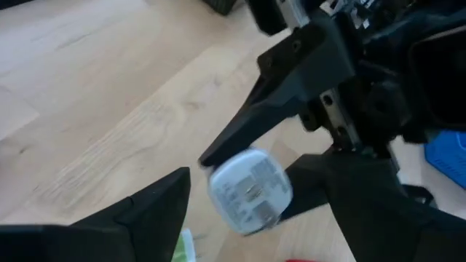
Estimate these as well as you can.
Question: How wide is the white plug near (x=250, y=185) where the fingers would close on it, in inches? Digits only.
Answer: 1.2

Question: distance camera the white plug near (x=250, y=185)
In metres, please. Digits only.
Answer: 0.091

